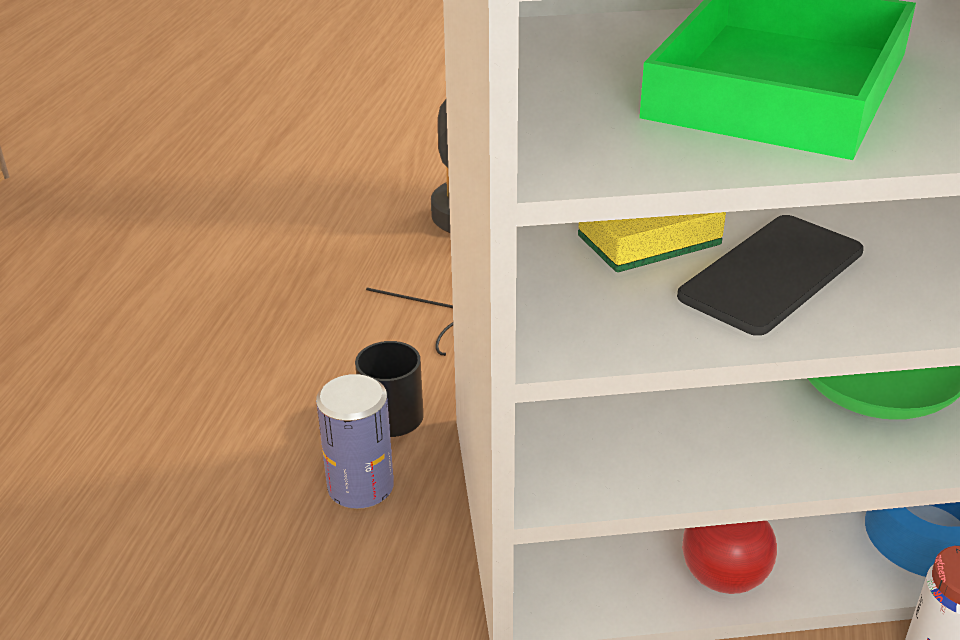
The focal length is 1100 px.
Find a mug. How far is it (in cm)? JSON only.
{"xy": [397, 389], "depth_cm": 112.5}
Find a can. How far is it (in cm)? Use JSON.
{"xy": [355, 440], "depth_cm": 101.8}
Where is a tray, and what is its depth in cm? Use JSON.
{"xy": [781, 54], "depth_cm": 84.7}
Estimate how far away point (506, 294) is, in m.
0.708
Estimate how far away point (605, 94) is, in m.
0.798
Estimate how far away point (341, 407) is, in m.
1.012
